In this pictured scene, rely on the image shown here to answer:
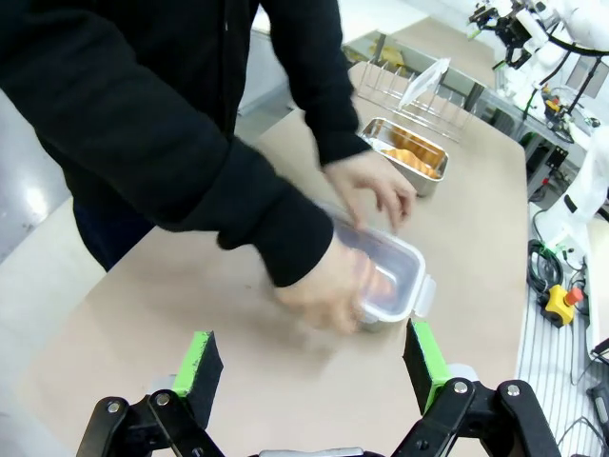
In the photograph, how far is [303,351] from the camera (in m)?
0.416

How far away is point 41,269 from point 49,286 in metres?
0.106

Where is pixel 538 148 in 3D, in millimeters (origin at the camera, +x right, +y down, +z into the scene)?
(1686, -616, 2040)

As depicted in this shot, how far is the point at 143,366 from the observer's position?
0.361m

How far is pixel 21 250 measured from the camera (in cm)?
127.7

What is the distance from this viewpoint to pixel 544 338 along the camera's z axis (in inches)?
26.05

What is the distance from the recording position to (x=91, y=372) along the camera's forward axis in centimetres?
33.7

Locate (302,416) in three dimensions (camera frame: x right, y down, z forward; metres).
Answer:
(-0.002, 0.213, 0.364)

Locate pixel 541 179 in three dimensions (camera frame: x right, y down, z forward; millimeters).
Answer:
(1437, -327, 1728)

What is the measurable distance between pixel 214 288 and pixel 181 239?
0.094m

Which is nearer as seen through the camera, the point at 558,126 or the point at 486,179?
the point at 486,179

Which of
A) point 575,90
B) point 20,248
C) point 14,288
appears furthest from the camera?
point 575,90

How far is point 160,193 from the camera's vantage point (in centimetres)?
28.2

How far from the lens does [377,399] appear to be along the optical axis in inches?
15.44

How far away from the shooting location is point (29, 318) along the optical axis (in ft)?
3.626

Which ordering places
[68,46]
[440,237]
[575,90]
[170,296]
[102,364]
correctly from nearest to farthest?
[68,46], [102,364], [170,296], [440,237], [575,90]

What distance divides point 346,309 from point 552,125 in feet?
6.317

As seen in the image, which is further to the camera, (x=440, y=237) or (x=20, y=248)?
(x=20, y=248)

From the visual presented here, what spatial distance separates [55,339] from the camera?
0.348 meters

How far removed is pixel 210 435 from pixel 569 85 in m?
2.918

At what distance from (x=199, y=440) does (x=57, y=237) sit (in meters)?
1.724

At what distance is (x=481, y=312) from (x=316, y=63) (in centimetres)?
46.5

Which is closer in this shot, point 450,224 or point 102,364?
point 102,364
